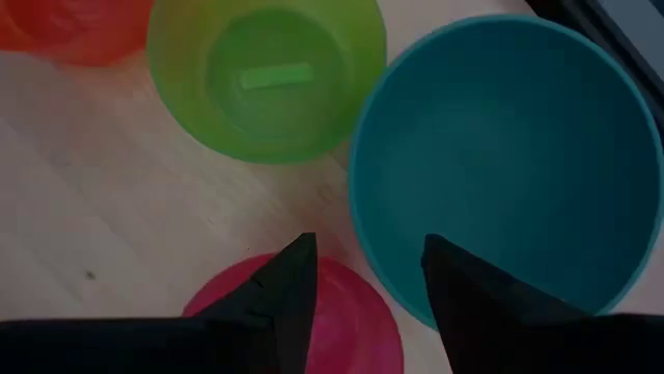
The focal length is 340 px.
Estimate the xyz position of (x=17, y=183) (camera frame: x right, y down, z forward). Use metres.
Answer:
(-0.189, -0.003, 0.200)

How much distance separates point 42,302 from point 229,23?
20.3 centimetres

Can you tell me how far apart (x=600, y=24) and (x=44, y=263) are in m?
0.381

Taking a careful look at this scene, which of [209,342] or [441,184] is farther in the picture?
[441,184]

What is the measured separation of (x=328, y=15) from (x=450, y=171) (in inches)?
4.92

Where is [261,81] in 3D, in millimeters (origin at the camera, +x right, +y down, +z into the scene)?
(-46, -67, 213)

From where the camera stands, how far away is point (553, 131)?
19.1cm

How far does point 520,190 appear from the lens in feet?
0.692

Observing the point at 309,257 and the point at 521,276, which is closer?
the point at 309,257

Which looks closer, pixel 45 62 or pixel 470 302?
pixel 470 302

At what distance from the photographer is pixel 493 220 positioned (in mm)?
216

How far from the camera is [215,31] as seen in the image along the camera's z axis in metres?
0.208

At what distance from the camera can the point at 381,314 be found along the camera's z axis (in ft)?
0.611

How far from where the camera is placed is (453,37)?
6.29 inches

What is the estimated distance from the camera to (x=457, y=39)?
0.532 ft

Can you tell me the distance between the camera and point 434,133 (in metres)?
0.213

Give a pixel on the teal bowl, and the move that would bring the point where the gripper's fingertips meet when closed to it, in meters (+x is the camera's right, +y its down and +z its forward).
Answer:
[508,156], offset (0.099, -0.039, 0.102)
